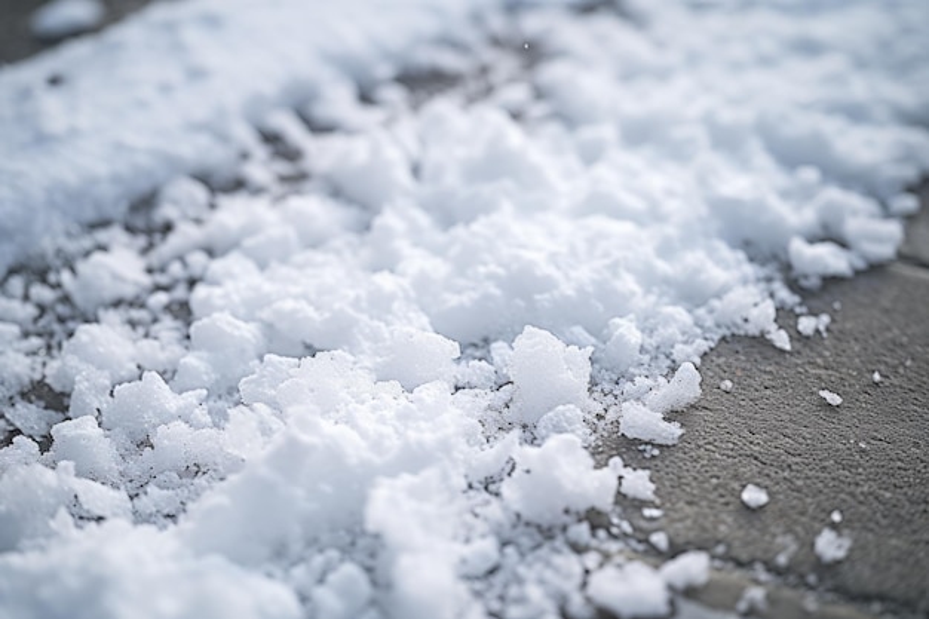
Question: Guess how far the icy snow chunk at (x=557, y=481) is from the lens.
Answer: 46.4 cm.

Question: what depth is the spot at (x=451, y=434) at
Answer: 47.9 cm.

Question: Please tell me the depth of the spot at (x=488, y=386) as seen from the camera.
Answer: 51.9 cm.

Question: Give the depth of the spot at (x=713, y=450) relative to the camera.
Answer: 49.6 cm.

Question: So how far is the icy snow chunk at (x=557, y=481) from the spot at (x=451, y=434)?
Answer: 4.5 cm.

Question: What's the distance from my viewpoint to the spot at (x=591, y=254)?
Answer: 56.7 cm.

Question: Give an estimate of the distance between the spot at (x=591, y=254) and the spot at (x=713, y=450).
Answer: 11.6 cm.

